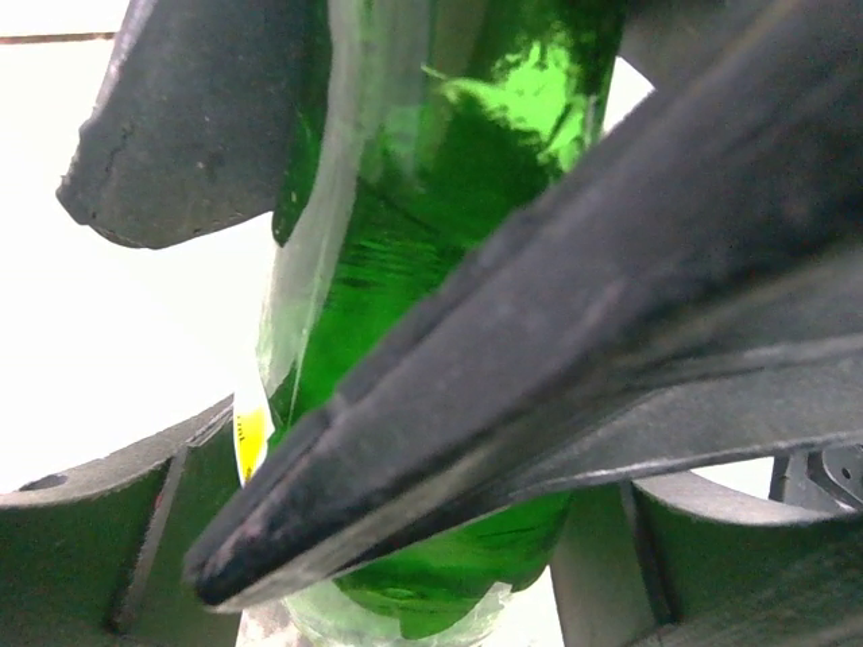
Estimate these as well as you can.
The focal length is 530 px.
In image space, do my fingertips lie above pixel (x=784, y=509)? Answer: yes
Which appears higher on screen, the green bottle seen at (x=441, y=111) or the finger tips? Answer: the green bottle seen at (x=441, y=111)
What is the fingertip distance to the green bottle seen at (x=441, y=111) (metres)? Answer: roughly 0.103 metres
